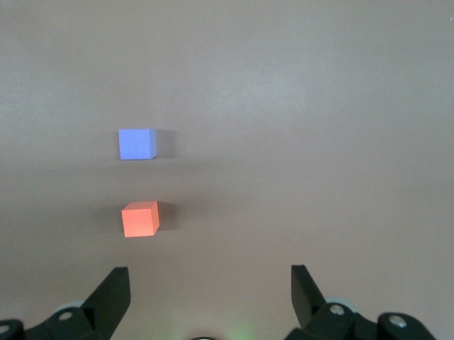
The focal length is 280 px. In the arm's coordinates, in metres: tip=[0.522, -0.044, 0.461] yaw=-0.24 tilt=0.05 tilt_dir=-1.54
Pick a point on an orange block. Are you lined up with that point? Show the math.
Orange block: pixel (140, 216)
Spot straight below the gripper: (219, 163)
Error right in the image ≈ -0.165 m
Error up in the image ≈ -0.101 m
Image right, in the arm's axes = (cos(yaw), sin(yaw)) = (cos(-0.24), sin(-0.24)) = (0.971, -0.238)
Image up, in the arm's axes = (-sin(yaw), cos(yaw)) = (0.238, 0.971)
Move = error right × image right + error up × image up = -0.165 × (0.971, -0.238) + (-0.101) × (0.238, 0.971) = (-0.184, -0.059) m
New position = tip + move = (0.522, -0.044) + (-0.184, -0.059) = (0.338, -0.103) m
Length of the move = √((-0.184)² + (-0.059)²) = 0.193 m
Lined up (within 0.02 m)? 0.193 ≥ 0.02, so no
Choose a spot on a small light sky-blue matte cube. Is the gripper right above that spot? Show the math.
Small light sky-blue matte cube: pixel (137, 143)
Spot straight below the gripper: (219, 163)
Error right in the image ≈ -0.160 m
Error up in the image ≈ 0.051 m
Image right, in the arm's axes = (cos(yaw), sin(yaw)) = (cos(-0.24), sin(-0.24)) = (0.971, -0.238)
Image up, in the arm's axes = (-sin(yaw), cos(yaw)) = (0.238, 0.971)
Move = error right × image right + error up × image up = -0.160 × (0.971, -0.238) + 0.051 × (0.238, 0.971) = (-0.143, 0.088) m
New position = tip + move = (0.522, -0.044) + (-0.143, 0.088) = (0.379, 0.044) m
Length of the move = √((-0.143)² + 0.088²) = 0.168 m
Lined up (within 0.02 m)? 0.168 ≥ 0.02, so no
